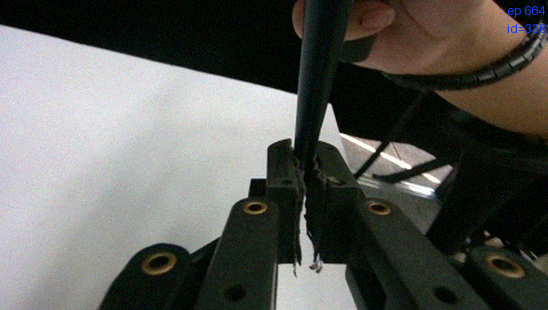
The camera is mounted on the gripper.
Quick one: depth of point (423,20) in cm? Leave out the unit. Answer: 13.4
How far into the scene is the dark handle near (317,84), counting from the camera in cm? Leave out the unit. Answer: 6.9
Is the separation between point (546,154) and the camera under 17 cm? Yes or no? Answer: No.
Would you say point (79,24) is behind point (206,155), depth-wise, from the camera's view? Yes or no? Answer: Yes.
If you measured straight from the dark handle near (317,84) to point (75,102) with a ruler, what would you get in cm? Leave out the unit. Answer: 32.5
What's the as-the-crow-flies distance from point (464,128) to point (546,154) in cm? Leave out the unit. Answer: 8.9
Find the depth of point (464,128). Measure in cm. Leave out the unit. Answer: 31.4
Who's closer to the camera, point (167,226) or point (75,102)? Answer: point (167,226)
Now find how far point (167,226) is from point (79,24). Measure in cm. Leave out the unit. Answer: 117.1
